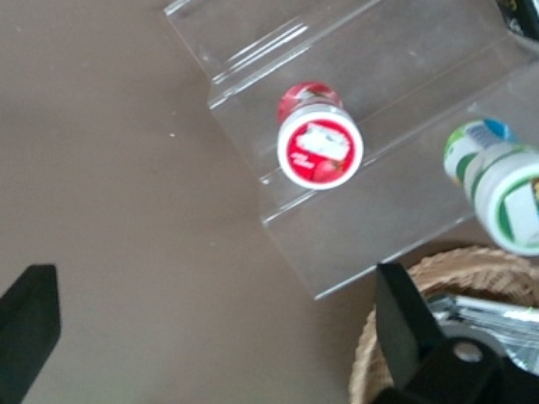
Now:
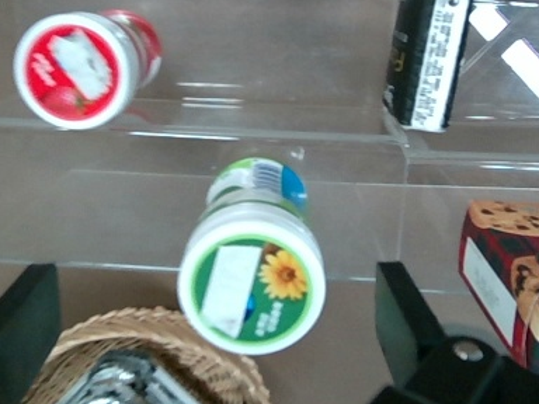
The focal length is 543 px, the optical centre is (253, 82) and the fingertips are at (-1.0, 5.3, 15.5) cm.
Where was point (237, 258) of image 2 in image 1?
[518, 198]
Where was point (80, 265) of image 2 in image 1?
[388, 260]
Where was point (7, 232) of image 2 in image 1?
[329, 268]
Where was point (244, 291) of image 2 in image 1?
[534, 213]
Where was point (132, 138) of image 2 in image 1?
[371, 165]
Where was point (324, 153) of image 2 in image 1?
[500, 94]
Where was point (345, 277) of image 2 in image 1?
out of view
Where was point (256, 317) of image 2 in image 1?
out of view
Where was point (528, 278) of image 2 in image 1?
out of view
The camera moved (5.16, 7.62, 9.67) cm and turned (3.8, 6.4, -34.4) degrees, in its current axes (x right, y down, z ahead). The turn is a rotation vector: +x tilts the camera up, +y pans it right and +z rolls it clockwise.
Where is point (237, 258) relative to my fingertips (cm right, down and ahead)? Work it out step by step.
In image 1: (518, 198)
Lens distortion: small
Without the rotation = (518, 198) rotated by (-3.8, -6.4, 34.4) degrees = (337, 340)
Shift in x = 337 - 237 = 100 px
Pixels from centre = 337 - 253 = 84 px
Depth = (focal length * move right - pixels from centre * move ahead) / shift = (543 * 5.16 - 84 * 9.67) / 100 = (2801.88 - 812.28) / 100 = 1989.6 / 100 = 19.9 cm
Right of the camera = (x - centre x) * depth / focal length = (237 - 253) * 19.9 / 543 = -0.6 cm
Down from the camera = (y - centre y) * depth / focal length = (258 - 82) * 19.9 / 543 = 6.5 cm
Offset = (right, down, depth) - fingertips = (-0.6, 6.5, 19.9) - (-1.0, 5.3, 15.5) = (0.4, 1.2, 4.4) cm
Would the fingertips close on that exact spot? no
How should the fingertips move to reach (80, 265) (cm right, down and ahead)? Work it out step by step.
In image 1: (388, 260)
Lens distortion: small
Without the rotation = (388, 260) rotated by (-3.8, -6.4, 34.4) degrees = (196, 326)
Shift in x = 196 - 80 = 116 px
Pixels from centre = 196 - 253 = -57 px
Depth = (focal length * move right - pixels from centre * move ahead) / shift = (543 * 5.16 - (-57) * 9.67) / 116 = (2801.88 - (-551.19)) / 116 = 3353.07 / 116 = 28.9 cm
Right of the camera ~ -9.3 cm
Down from the camera ~ 9.9 cm
Offset = (right, down, depth) - fingertips = (-9.3, 9.9, 28.9) - (-1.0, 5.3, 15.5) = (-8.3, 4.6, 13.4) cm
Would the fingertips close on that exact spot? no
